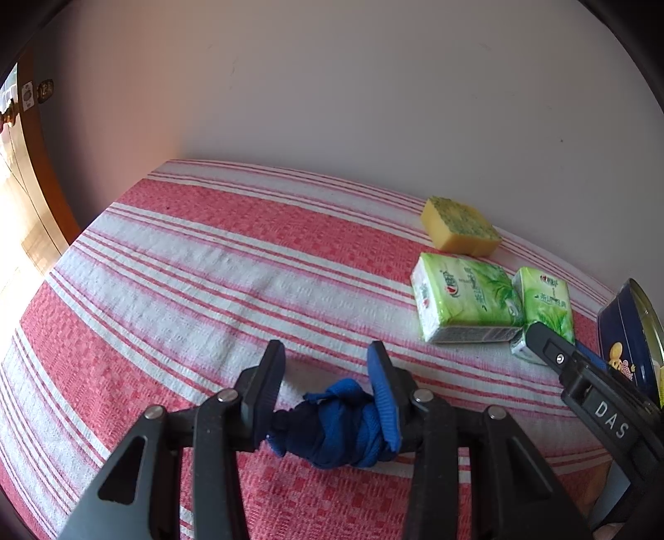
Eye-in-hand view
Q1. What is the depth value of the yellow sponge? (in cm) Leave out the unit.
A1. 18.3

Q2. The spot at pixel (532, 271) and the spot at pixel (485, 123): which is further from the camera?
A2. spot at pixel (485, 123)

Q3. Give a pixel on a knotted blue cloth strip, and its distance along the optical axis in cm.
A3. (345, 424), 8.6 centimetres

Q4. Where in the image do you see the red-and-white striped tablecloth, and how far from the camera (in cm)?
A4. (208, 270), 15.5 centimetres

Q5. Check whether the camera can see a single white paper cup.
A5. Nope.

